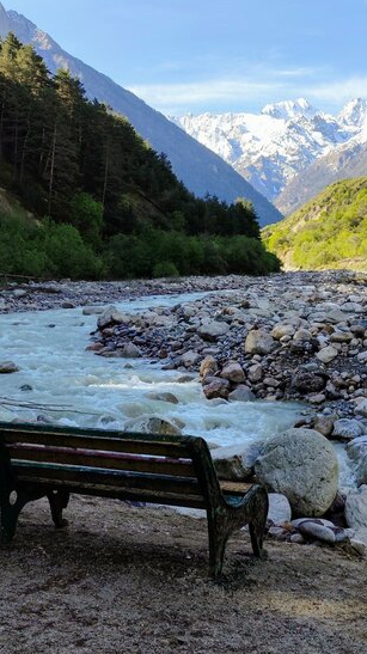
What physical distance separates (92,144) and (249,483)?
196ft

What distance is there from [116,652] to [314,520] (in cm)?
295

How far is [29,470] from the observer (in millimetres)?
4272

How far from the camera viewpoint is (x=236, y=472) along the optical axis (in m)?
6.60

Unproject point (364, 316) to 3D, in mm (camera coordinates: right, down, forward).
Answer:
(4631, -329, 16231)

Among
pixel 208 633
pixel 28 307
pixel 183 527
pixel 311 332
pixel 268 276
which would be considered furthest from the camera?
pixel 268 276

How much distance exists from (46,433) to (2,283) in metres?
30.0

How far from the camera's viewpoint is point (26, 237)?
4224 cm

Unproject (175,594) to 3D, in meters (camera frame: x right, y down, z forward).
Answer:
(-0.06, 1.57, 3.86)

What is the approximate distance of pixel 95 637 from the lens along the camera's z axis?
3299 mm

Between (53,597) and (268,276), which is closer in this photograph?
(53,597)

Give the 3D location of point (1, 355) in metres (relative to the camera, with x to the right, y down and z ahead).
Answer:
(-4.42, 0.67, 14.97)

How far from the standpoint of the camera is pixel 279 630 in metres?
3.53

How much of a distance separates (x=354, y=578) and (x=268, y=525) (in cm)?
118

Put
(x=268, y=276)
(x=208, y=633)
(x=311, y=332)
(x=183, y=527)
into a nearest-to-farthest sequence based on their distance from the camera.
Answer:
1. (x=208, y=633)
2. (x=183, y=527)
3. (x=311, y=332)
4. (x=268, y=276)

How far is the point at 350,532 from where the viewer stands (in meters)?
5.51

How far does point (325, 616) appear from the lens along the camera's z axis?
3816mm

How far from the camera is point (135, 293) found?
34592 mm

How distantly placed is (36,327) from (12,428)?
16151 millimetres

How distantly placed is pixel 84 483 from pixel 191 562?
0.92m

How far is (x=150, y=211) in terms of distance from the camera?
2827 inches

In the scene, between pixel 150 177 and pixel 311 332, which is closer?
pixel 311 332

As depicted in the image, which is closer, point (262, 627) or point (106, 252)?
point (262, 627)
